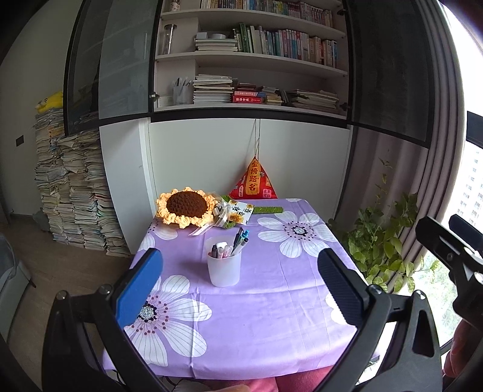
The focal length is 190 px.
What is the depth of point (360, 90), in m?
0.742
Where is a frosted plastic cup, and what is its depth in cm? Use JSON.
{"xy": [223, 271], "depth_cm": 34.6}
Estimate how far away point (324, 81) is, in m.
0.985
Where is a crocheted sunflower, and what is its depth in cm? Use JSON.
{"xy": [187, 207], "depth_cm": 54.6}
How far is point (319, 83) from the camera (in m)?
1.006
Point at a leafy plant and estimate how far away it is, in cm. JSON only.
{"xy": [373, 244], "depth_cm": 62.7}
